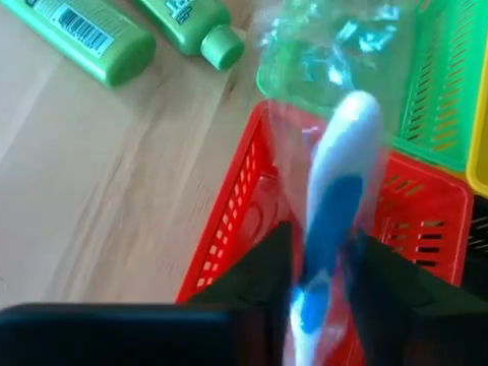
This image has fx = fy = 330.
Prompt: If the next step is backing off from the green bottle at pixel [85, 26], which way, right or left in the camera image, should the gripper head?
Response: right

Prompt: Someone sees this photo reflected in a mirror. Which half, right or left, should they look at to find the part of the red basket at pixel [422, 222]?
Response: left

